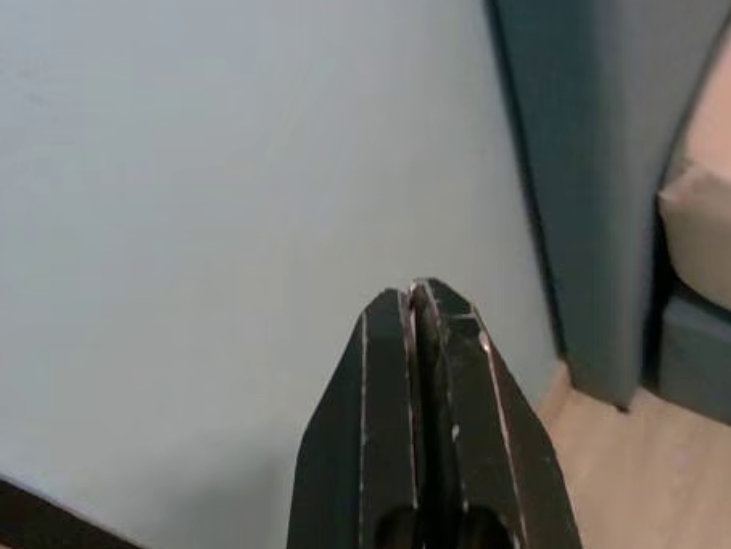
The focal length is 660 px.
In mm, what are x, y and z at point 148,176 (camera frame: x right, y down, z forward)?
(-98, -44, 293)

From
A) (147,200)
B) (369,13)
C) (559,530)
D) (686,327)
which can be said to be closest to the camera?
(559,530)

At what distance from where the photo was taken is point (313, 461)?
75 millimetres

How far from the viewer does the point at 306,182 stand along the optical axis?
1.236 feet

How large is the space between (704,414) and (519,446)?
86.7 cm

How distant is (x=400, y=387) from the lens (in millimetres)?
79

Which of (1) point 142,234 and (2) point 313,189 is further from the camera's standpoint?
(2) point 313,189

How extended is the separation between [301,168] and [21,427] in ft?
0.617

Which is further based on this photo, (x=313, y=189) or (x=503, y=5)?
(x=503, y=5)

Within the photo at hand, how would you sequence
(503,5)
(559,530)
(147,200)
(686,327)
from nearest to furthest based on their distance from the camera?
(559,530) → (147,200) → (503,5) → (686,327)

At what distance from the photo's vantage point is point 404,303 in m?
0.095

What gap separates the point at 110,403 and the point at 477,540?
0.286m

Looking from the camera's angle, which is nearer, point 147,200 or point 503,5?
point 147,200

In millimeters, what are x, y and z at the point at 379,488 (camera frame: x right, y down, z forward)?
(1, 21, 67)

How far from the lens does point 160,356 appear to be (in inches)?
13.12

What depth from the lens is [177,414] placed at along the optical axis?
355 millimetres

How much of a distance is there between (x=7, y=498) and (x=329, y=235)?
0.215 metres

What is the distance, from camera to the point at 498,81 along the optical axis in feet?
1.644

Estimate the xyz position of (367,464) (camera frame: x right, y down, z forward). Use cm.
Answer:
(0.0, 2.0, 6.9)

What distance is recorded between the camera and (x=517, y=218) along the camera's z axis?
2.007 feet

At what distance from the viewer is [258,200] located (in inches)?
13.82

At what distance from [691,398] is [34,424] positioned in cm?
76.0

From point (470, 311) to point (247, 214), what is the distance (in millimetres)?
273
